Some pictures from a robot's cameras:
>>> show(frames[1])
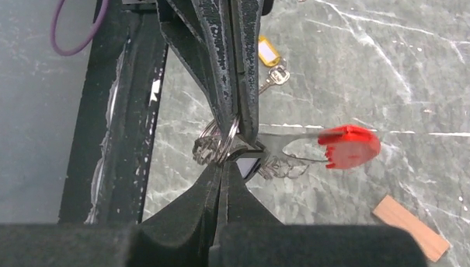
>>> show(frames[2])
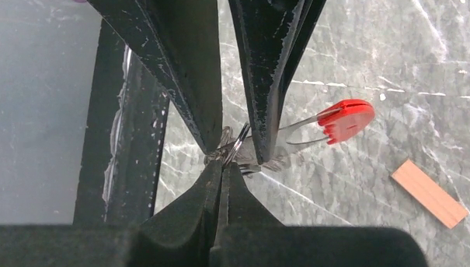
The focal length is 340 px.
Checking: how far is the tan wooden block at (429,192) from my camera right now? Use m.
About 0.338m.
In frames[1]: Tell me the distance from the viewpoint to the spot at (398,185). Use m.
About 0.371m.
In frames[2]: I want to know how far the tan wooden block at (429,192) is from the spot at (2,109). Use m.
About 0.588m.
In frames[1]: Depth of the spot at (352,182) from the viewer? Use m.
About 0.382m.
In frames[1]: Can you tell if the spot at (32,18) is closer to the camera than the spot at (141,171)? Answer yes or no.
No.
